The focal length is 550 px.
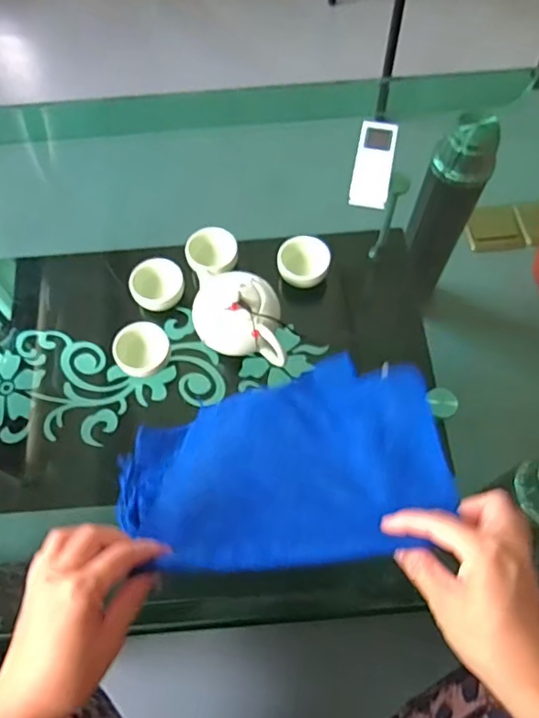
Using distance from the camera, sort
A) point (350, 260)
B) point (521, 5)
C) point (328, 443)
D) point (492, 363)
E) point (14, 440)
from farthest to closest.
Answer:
point (521, 5) > point (492, 363) > point (350, 260) > point (14, 440) > point (328, 443)

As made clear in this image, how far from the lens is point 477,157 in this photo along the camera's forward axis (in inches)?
30.52

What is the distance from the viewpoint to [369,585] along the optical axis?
64.4 centimetres

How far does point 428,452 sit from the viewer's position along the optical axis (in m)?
0.436

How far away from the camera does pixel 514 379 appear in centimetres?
113.7

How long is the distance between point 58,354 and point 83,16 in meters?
1.235

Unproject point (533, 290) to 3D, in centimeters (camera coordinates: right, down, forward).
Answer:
(52.8, -13.6, 111.0)

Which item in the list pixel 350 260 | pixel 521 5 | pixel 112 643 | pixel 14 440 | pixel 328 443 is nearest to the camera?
pixel 112 643

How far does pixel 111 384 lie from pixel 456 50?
1.465m

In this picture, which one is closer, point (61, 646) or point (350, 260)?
point (61, 646)

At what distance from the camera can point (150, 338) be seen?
0.583 metres

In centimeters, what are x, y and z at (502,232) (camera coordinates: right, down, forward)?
(48.9, -26.3, 116.9)

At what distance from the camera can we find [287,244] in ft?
2.071

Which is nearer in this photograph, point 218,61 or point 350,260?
point 350,260

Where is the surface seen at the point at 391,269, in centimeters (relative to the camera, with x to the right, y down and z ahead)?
(18.3, -13.4, 83.6)

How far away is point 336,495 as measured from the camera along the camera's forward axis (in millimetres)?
435

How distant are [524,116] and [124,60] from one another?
42.72 inches

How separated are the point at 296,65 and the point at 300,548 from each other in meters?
1.576

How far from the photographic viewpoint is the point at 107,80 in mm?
1618

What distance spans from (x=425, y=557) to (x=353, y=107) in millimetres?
634

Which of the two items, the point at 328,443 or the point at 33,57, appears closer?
the point at 328,443

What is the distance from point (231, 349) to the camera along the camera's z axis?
575 mm

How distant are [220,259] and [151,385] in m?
0.222
